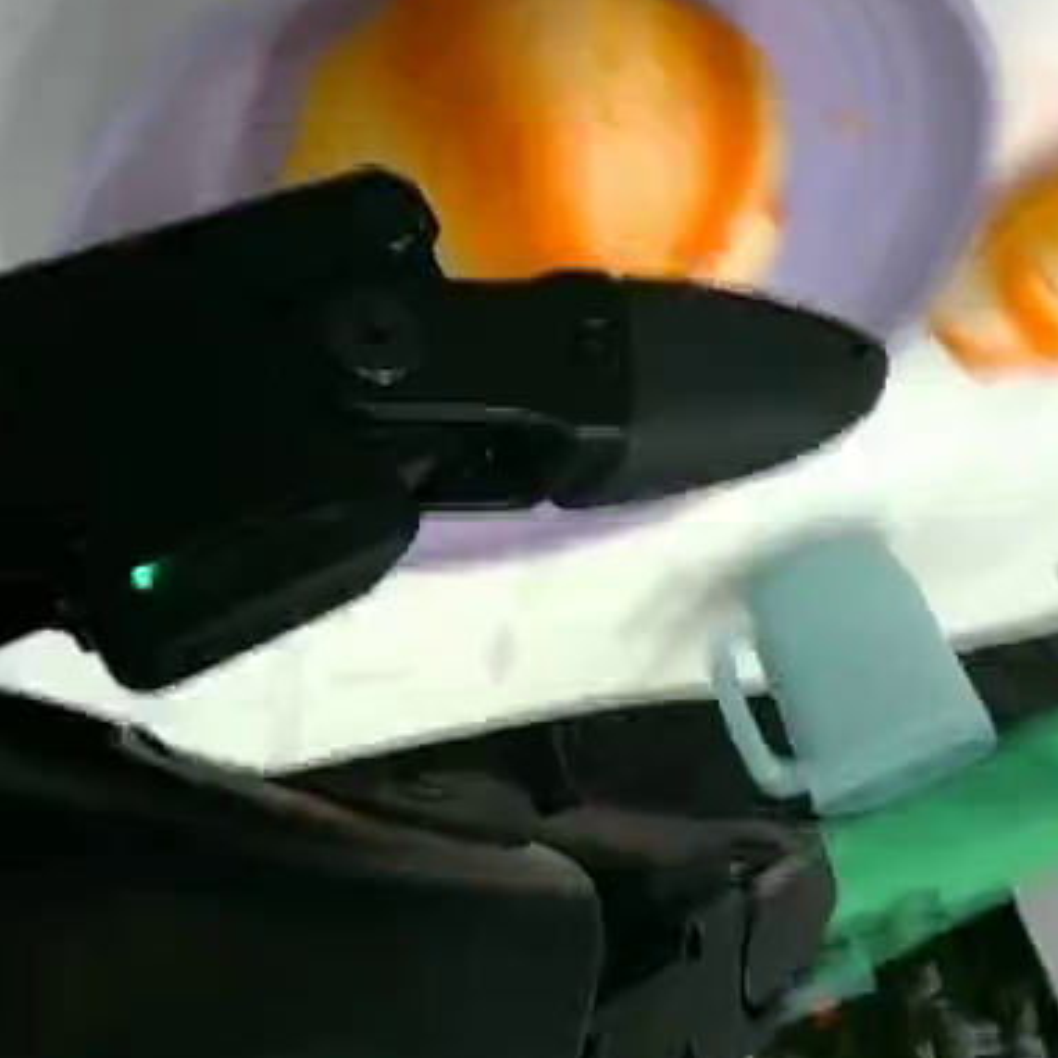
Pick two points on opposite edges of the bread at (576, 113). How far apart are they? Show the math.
Real span ≈ 8.4 cm
Edge pixels: (302, 107), (777, 118)
Span in the image = √((777 − 302)² + (118 − 107)²) = 475 px
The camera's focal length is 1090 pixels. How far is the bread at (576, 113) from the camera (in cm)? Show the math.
Distance from the camera = focal length × real span / span in the image = 1090 × 8.4 / 475 = 19.3 cm
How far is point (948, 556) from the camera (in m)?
0.515
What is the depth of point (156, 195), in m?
0.193
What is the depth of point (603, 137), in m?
0.178
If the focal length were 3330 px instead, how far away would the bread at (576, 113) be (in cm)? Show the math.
Distance from the camera = focal length × real span / span in the image = 3330 × 8.4 / 475 = 58.9 cm
